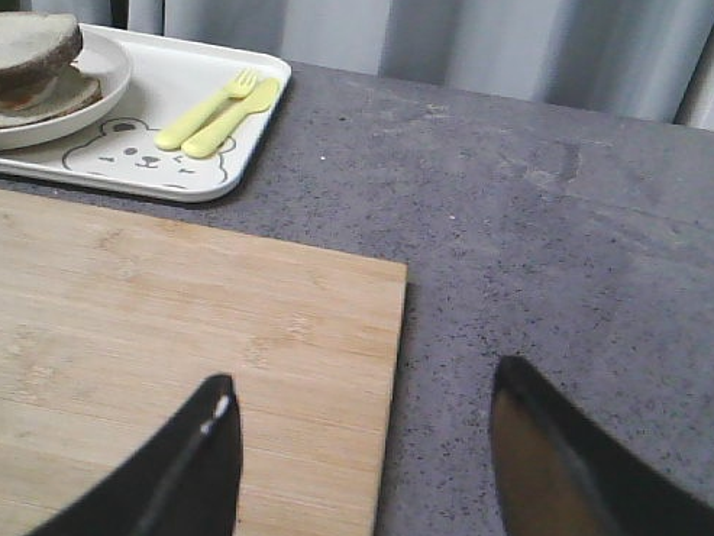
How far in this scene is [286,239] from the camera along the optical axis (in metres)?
0.46

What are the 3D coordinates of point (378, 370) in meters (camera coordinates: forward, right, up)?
(0.358, 0.011, -0.051)

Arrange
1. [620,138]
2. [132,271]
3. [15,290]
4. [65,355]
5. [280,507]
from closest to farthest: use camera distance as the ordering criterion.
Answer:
1. [280,507]
2. [65,355]
3. [15,290]
4. [132,271]
5. [620,138]

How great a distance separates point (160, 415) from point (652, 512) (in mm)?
276

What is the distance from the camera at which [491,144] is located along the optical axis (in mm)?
623

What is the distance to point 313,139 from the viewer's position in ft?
1.92

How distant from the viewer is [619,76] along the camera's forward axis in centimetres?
71.2

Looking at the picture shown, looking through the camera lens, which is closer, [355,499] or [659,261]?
[355,499]

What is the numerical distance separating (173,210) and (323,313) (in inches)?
5.87

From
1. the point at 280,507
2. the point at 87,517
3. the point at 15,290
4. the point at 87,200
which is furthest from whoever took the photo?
the point at 87,200

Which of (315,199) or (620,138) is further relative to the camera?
(620,138)

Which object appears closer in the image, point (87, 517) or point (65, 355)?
point (87, 517)

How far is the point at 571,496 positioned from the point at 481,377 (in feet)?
1.03

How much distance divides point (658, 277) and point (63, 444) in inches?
14.90

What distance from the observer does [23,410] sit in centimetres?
31.3

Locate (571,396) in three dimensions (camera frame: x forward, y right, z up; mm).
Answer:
(384, 114, -68)

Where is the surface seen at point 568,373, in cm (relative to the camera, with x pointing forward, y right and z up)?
(39.9, 11.7, -5.8)

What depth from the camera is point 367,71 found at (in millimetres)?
734

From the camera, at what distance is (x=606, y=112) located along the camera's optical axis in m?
0.72

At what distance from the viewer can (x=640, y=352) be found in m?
0.42

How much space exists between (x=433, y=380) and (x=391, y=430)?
4.3 centimetres

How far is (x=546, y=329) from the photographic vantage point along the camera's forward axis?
0.43 metres

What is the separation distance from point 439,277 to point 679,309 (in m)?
0.15
